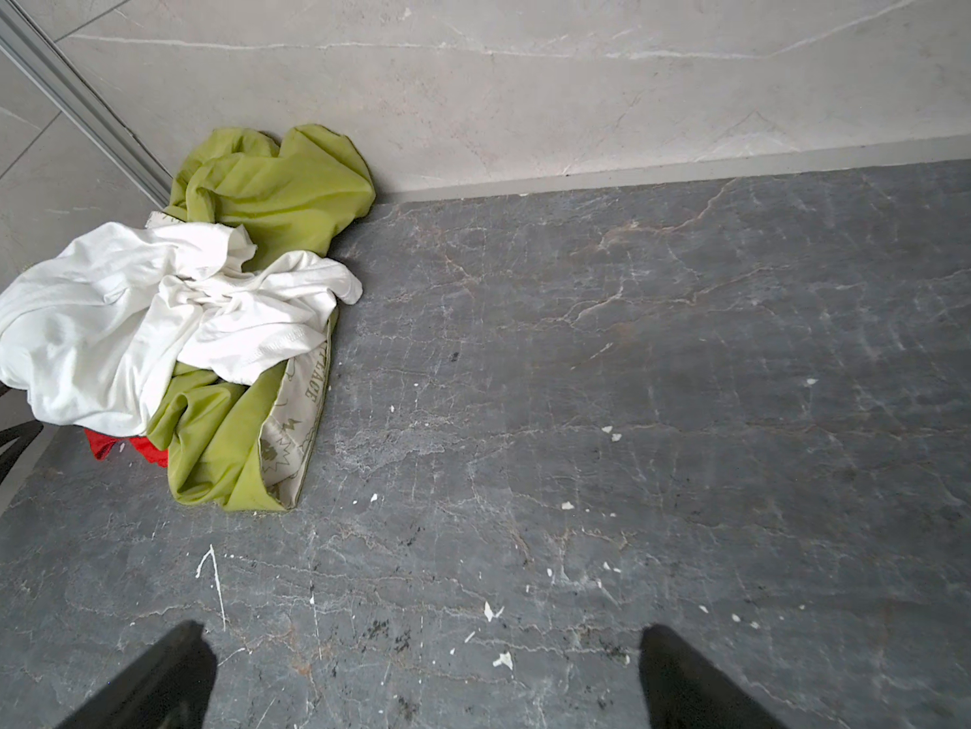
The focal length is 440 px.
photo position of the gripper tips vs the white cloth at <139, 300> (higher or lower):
Lower
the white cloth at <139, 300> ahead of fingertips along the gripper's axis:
349 mm
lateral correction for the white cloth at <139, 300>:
Left
